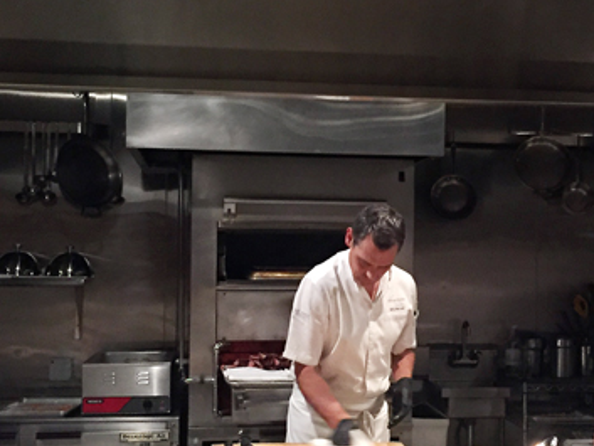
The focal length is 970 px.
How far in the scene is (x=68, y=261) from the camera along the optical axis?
230 inches

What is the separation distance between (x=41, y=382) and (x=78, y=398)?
0.90 feet

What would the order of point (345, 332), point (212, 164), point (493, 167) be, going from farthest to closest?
point (493, 167) > point (212, 164) > point (345, 332)

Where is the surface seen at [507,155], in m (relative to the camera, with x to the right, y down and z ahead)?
(1.40, -0.45, 6.39)

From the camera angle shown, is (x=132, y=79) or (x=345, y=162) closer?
(x=132, y=79)

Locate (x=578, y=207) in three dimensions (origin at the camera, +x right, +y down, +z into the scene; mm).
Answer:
(1831, -99, 6241)

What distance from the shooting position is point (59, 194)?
608 centimetres

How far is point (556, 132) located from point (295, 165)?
5.65 feet

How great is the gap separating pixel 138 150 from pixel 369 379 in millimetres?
1946

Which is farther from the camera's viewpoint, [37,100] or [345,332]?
[37,100]

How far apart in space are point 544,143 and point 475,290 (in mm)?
1069

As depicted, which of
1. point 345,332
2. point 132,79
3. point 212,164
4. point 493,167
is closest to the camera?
point 132,79

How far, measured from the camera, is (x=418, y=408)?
17.6ft

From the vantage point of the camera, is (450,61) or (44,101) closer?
(450,61)

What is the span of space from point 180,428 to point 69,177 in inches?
63.4

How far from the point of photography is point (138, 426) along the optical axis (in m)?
5.15

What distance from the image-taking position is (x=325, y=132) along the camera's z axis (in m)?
5.13

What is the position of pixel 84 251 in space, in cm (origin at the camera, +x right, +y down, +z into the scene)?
(-131, 18, 614)

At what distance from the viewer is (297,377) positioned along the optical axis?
160 inches

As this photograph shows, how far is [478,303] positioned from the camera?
20.9 ft

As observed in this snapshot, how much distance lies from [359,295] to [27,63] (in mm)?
2428

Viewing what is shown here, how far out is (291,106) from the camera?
5139 millimetres

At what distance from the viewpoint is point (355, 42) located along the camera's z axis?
1.94 metres
